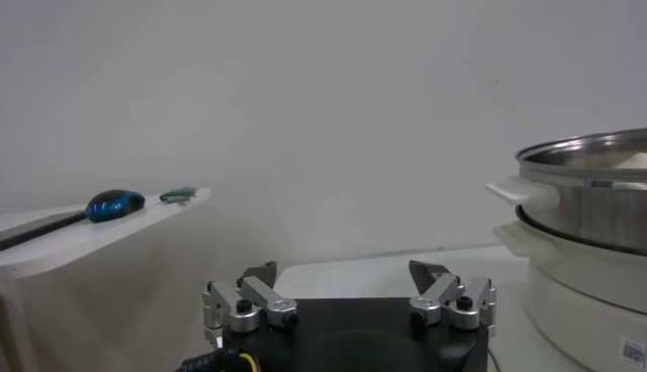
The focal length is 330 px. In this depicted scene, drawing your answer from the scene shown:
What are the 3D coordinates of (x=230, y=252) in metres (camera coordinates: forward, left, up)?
(0.771, 0.222, -0.146)

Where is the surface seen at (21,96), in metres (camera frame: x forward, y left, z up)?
(0.716, 0.664, 0.201)

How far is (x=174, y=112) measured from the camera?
0.70 metres

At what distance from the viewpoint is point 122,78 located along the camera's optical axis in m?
0.69

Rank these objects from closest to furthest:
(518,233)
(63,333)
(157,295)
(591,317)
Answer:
(591,317), (518,233), (157,295), (63,333)

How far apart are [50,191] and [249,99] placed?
53.7 centimetres

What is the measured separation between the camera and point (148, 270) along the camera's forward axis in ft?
2.66

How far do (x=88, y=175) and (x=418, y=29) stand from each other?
0.77 m

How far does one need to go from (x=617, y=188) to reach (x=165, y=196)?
0.57 m

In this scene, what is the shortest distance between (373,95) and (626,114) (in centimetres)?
46.6

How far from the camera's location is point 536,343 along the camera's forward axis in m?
0.39

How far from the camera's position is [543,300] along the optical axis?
14.97 inches

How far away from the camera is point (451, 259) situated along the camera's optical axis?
0.65 meters

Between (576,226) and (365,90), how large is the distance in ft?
1.44

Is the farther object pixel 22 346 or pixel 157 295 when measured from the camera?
pixel 22 346

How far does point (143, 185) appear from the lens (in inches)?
29.25

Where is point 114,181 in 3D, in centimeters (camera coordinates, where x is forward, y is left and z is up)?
(74.9, 48.2, 1.7)

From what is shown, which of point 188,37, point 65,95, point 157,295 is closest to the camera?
point 188,37

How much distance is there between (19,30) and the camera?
68.1 centimetres

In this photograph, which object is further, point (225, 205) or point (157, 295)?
point (157, 295)

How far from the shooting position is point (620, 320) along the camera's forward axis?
0.30 metres

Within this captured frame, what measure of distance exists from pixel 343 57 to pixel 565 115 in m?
0.44

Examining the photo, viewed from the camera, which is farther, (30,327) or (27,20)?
(30,327)
